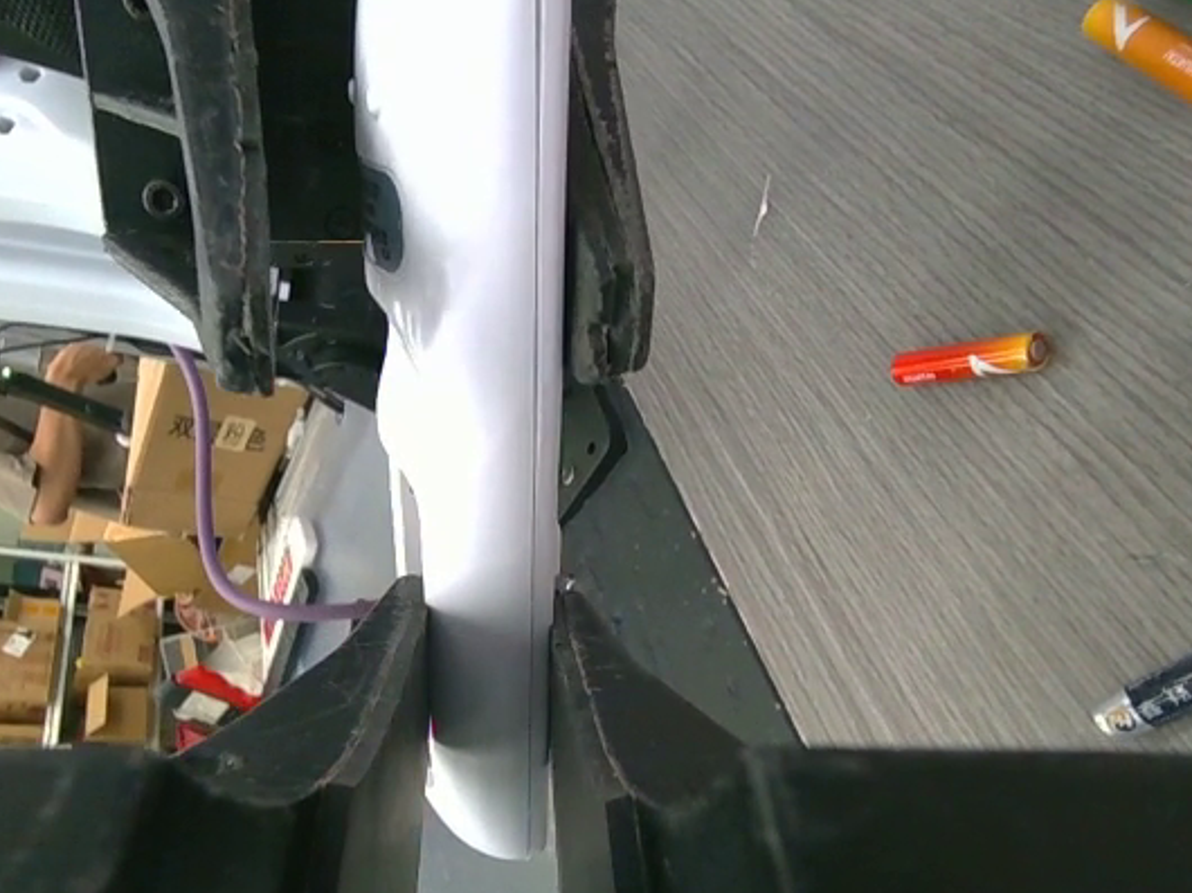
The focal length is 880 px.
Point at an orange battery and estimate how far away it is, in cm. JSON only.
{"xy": [1022, 354], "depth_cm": 22.6}
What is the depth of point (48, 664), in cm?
357.6
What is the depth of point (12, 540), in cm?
392.5
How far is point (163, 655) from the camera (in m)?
3.40
